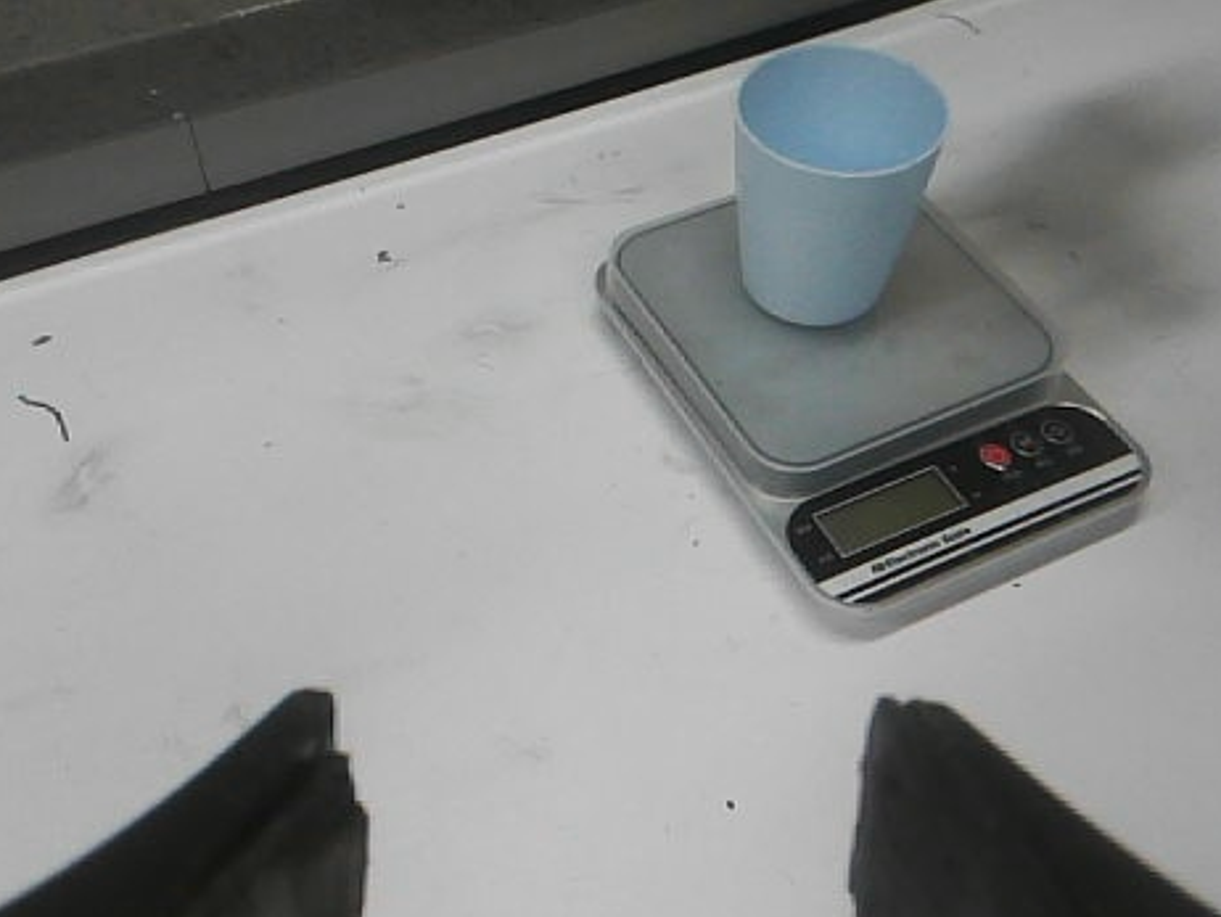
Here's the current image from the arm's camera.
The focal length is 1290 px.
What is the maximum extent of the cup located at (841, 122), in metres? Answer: roughly 0.100 m
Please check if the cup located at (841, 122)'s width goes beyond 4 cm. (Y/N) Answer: Y
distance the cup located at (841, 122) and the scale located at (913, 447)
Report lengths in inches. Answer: roughly 4.9 in
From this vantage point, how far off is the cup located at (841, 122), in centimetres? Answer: roughly 48.9 cm
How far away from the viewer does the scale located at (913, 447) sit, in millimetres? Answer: roughly 479 mm
